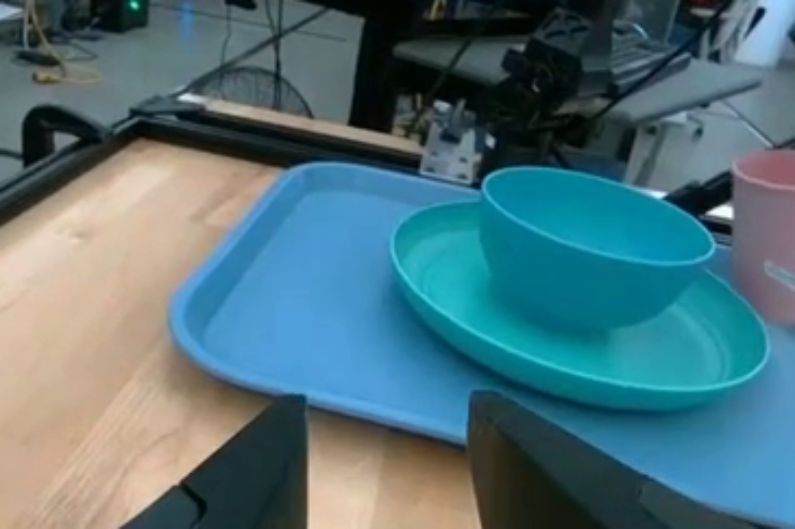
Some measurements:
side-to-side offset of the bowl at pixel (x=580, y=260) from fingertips right: 14.3 centimetres
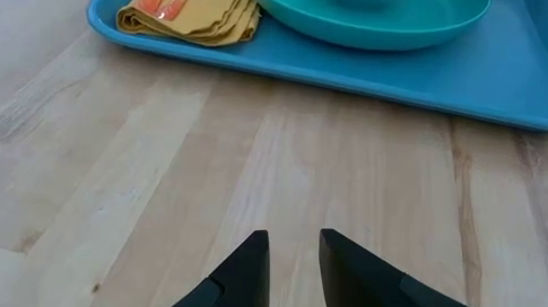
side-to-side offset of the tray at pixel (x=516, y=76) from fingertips right: 22.4 centimetres
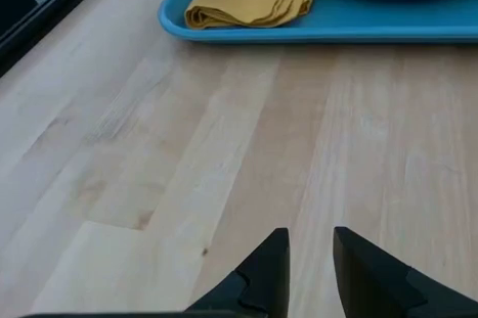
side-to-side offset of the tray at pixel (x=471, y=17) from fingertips right: 15.2 centimetres
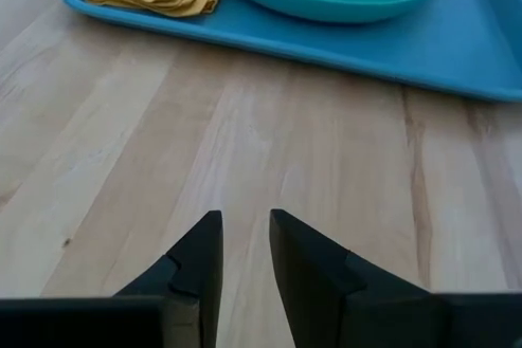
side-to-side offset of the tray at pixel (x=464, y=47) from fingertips right: 22.7 centimetres
